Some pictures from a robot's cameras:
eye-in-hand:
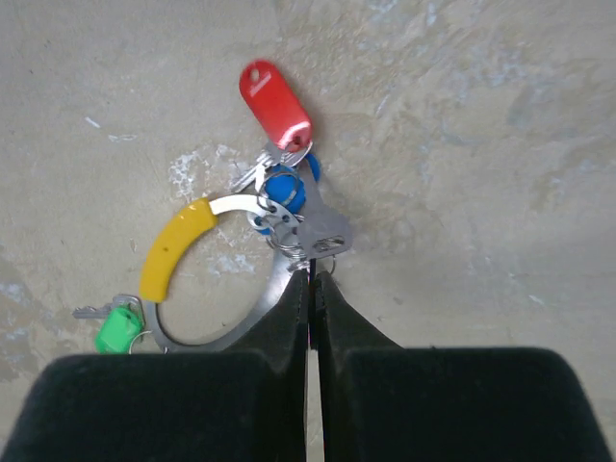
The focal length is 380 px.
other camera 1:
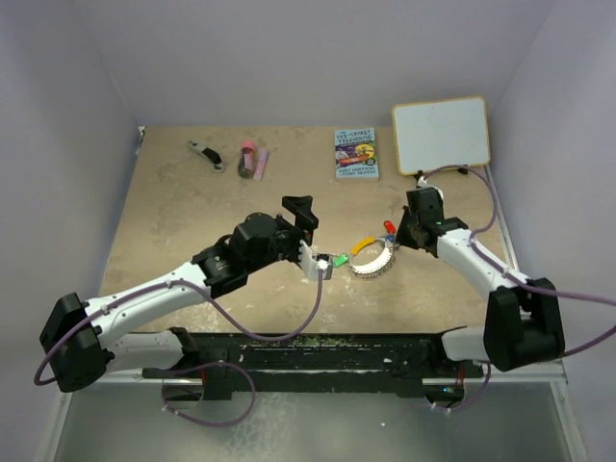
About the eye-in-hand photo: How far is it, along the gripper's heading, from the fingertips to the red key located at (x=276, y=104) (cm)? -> Approx. 7.8 centimetres.
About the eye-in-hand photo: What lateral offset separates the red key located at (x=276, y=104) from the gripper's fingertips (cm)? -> Left: 1.6 centimetres.
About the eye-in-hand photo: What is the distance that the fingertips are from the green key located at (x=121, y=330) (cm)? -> Approx. 15.9 centimetres.
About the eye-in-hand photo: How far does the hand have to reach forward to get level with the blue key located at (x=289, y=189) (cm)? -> Approx. 5.5 centimetres.
